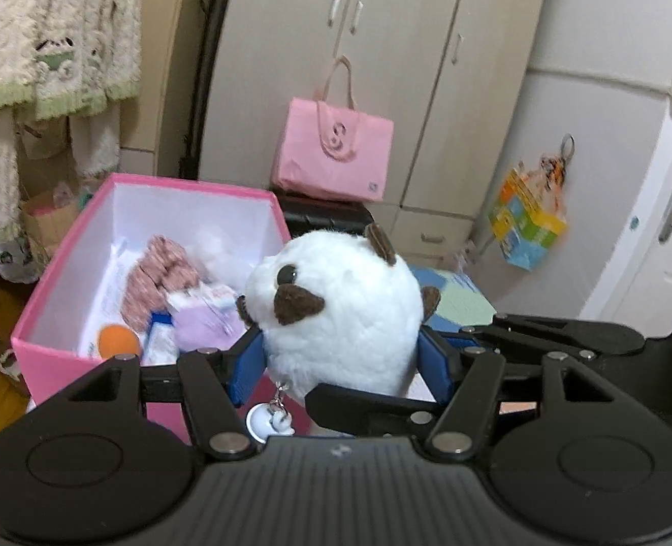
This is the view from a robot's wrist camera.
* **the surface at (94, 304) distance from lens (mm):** 343
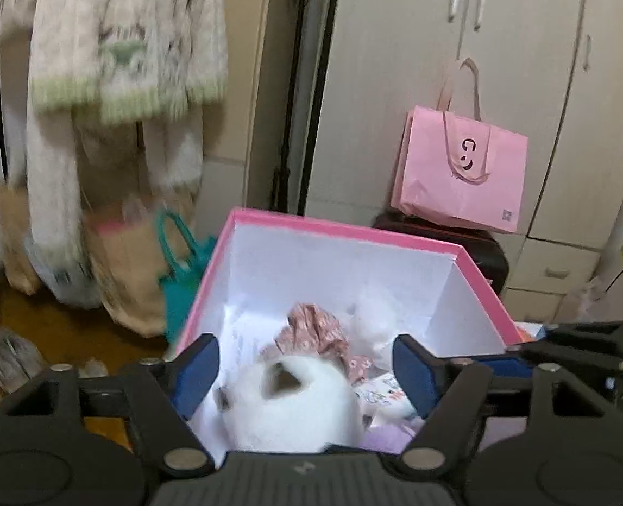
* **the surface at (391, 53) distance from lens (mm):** 903
